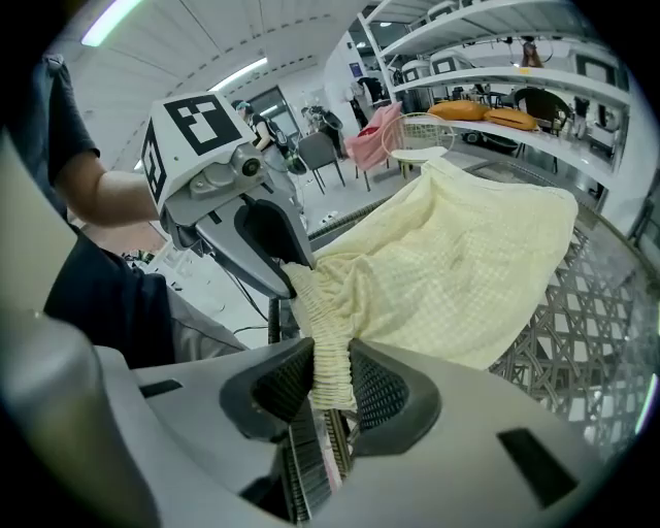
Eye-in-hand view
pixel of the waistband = column 327, row 356
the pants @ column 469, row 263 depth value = 13 cm
